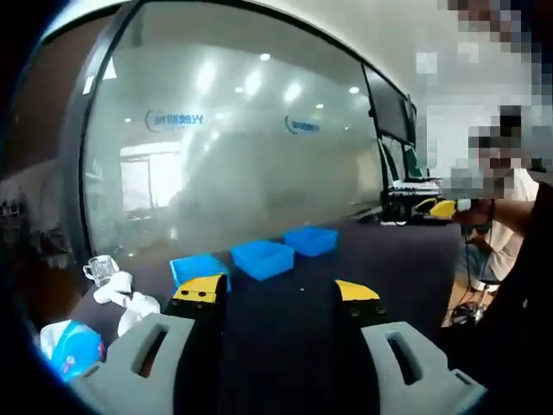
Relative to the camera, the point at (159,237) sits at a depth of 55.9 centimetres.
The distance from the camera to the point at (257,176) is 76.8 centimetres.
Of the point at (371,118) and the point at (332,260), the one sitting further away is the point at (371,118).
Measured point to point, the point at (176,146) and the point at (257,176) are 35.5 centimetres apart.
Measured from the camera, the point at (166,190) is 57.1 centimetres away.
